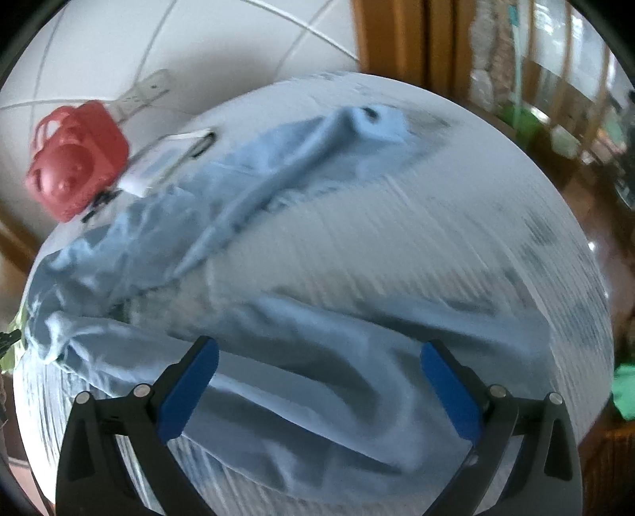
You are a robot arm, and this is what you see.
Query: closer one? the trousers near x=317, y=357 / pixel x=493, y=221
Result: The trousers near x=317, y=357
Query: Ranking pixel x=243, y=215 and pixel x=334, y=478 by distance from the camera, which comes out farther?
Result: Pixel x=243, y=215
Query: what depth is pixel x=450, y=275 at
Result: ~19.1 centimetres
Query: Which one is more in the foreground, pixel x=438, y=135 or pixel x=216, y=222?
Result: Pixel x=216, y=222
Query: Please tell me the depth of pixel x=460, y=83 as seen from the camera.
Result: ~62.2 centimetres
